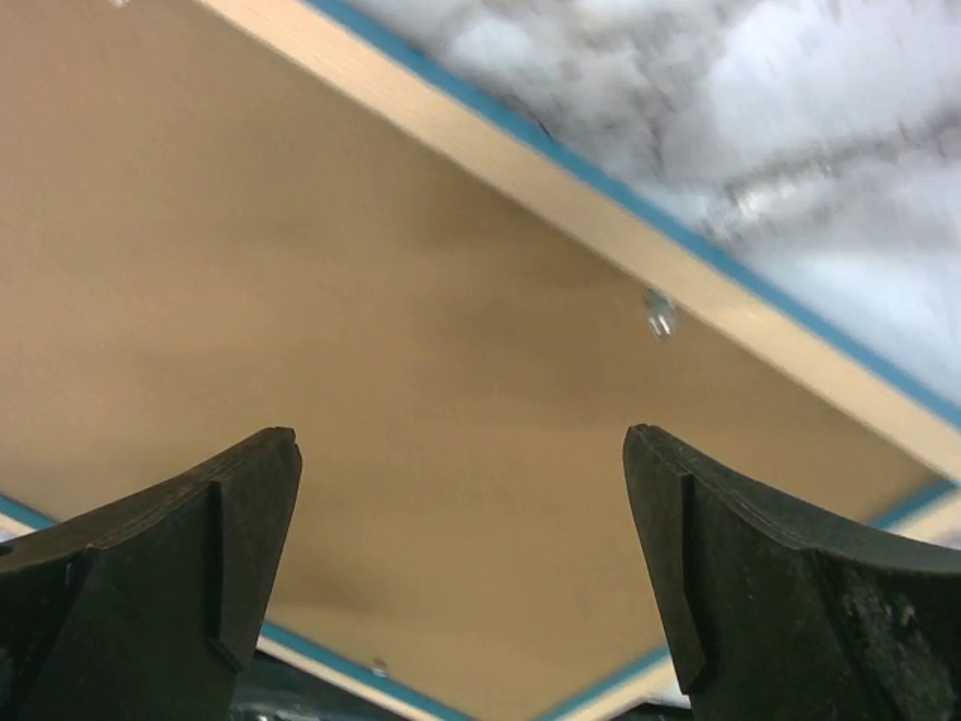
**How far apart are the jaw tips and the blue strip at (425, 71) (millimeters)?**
105 millimeters

